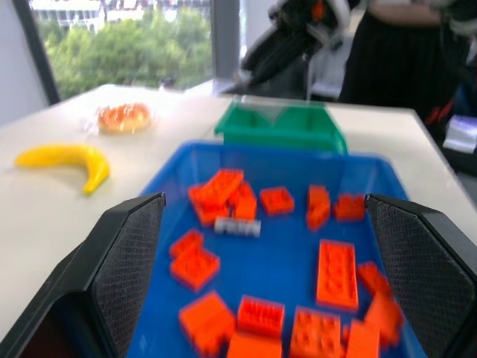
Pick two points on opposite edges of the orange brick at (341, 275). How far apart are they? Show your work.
Actual size ≈ 2.9 cm
Edge pixels: (318, 275), (355, 275)
Apparent size = 355 − 318 = 37 px
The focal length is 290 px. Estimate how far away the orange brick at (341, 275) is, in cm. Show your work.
Distance from the camera = focal length × actual size ÷ apparent size = 290 × 2.9 ÷ 37 = 22.7 cm
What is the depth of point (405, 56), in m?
0.88
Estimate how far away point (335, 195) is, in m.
0.34
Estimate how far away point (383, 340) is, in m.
0.20
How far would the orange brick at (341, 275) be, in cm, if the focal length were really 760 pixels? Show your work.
Distance from the camera = focal length × actual size ÷ apparent size = 760 × 2.9 ÷ 37 = 59.6 cm
